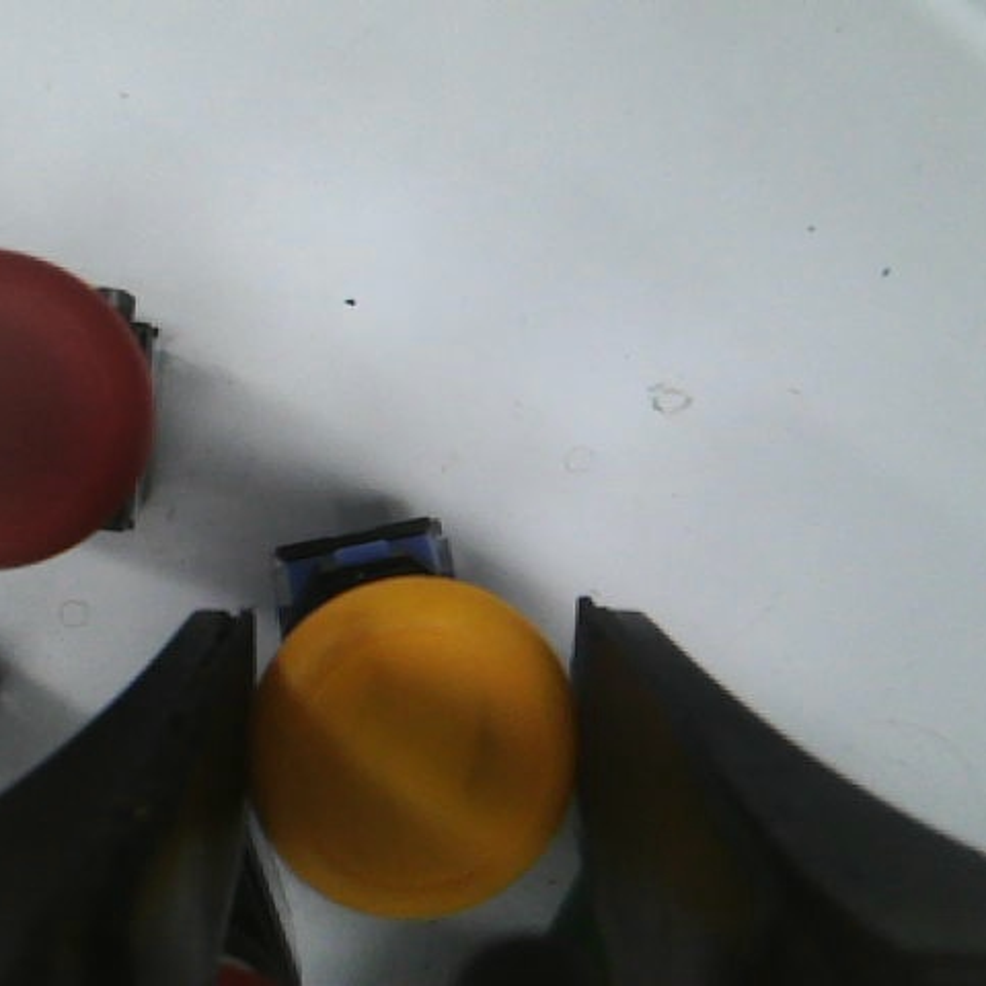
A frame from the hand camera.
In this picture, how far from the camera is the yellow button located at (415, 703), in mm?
114
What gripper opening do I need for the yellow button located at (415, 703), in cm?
3.7
